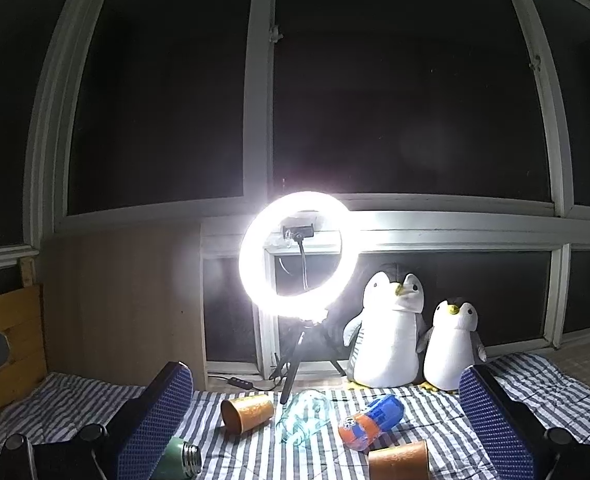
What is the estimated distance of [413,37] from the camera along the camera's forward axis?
78.6cm

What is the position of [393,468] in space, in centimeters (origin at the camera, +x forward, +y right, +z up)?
(34.7, 13.1, -31.4)

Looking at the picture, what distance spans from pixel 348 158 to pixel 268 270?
35.2cm

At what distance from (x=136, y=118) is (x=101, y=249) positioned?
0.381 metres

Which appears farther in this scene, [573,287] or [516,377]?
[573,287]

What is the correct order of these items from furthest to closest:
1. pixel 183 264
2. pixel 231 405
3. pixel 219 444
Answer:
pixel 183 264 → pixel 231 405 → pixel 219 444

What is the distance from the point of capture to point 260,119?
2.527ft

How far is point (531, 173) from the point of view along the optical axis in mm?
784

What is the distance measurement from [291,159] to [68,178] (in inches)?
27.87

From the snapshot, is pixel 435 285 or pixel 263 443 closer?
pixel 263 443

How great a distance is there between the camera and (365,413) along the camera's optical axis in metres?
0.479

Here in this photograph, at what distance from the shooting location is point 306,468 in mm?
417

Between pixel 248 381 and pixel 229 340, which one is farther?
pixel 229 340

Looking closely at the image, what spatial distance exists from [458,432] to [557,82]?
109.0cm

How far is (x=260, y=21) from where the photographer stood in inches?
29.87

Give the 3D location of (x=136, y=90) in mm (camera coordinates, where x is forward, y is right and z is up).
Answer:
(806, -481, 455)

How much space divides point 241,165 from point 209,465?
0.667 m

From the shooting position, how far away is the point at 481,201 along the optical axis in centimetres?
77.8

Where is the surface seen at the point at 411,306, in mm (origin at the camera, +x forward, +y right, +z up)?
(692, 266, -151)

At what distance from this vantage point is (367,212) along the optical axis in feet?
2.450

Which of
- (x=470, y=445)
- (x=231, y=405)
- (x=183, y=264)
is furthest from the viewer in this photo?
(x=183, y=264)

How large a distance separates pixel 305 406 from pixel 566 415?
50.7 cm

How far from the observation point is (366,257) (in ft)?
2.643
